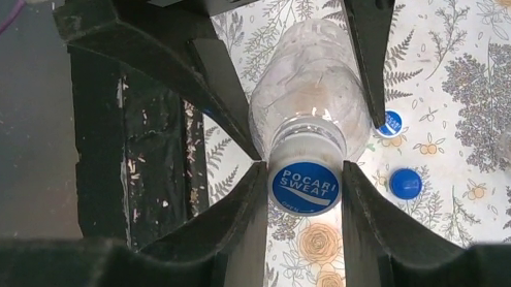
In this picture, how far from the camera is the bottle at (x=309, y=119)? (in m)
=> 0.168 meters
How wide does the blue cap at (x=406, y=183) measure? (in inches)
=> 1.2 inches
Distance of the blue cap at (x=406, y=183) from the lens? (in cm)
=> 39.1 centimeters
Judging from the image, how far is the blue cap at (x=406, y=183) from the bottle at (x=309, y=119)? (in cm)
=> 24.9 centimeters
